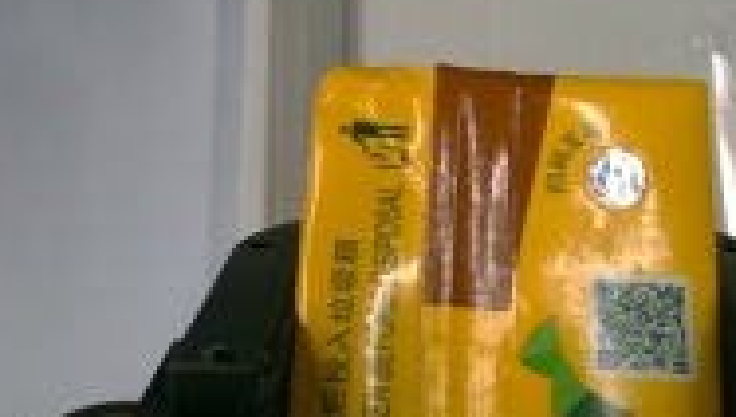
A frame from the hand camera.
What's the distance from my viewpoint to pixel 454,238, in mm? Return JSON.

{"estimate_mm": 82}

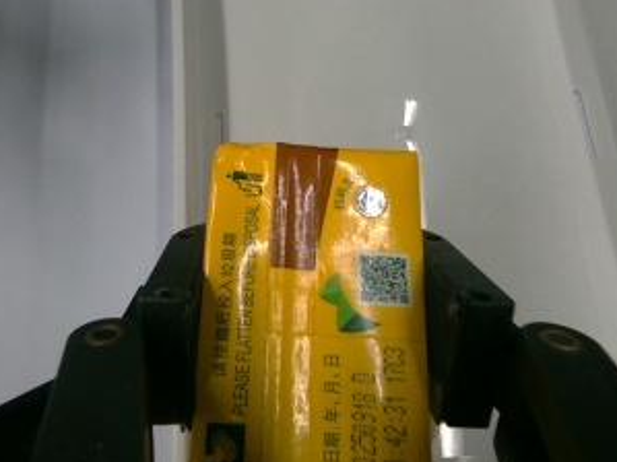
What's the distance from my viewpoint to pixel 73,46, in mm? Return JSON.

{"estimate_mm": 220}

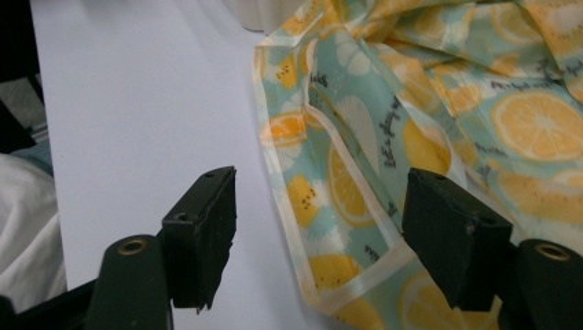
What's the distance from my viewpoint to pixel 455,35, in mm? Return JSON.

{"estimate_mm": 189}

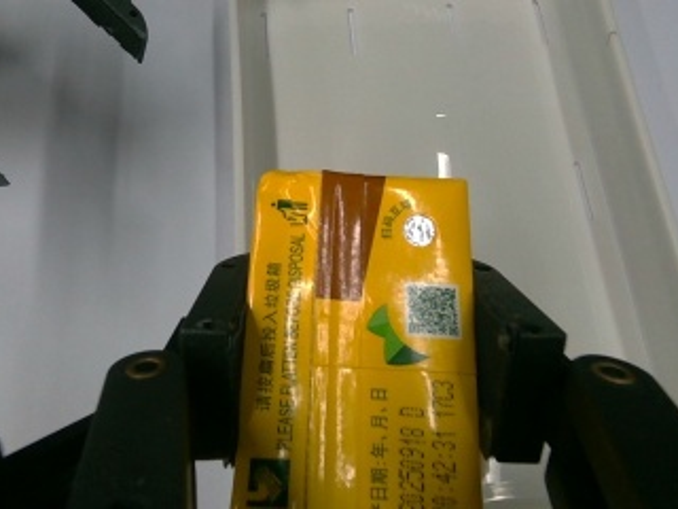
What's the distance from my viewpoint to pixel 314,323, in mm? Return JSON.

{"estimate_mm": 80}

